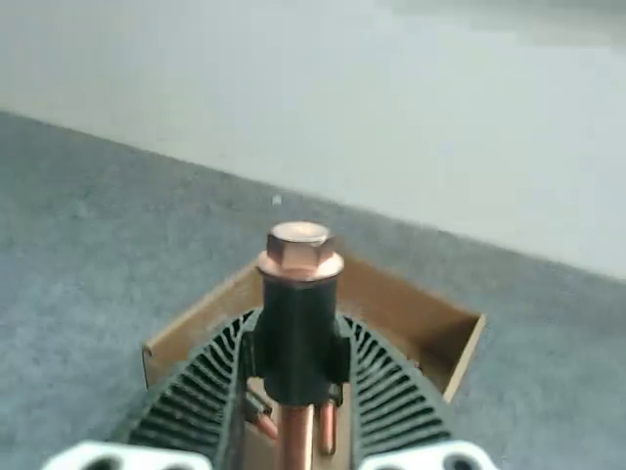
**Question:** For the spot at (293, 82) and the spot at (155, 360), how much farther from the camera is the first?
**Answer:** about 0.213 m

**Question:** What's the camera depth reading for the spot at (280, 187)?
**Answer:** about 0.517 m

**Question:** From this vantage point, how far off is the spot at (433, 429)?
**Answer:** about 0.081 m

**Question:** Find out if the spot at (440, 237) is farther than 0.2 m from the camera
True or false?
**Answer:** true

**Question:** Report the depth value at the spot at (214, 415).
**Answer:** about 0.086 m

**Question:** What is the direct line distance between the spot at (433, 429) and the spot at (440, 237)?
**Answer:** about 0.410 m

